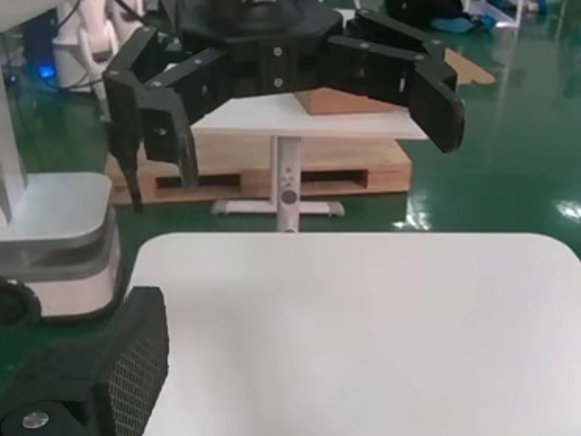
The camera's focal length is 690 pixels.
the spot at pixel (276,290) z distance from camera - 80.4 centimeters.
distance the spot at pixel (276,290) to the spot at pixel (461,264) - 22.6 centimeters.
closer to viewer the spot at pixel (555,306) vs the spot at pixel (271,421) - The spot at pixel (271,421).
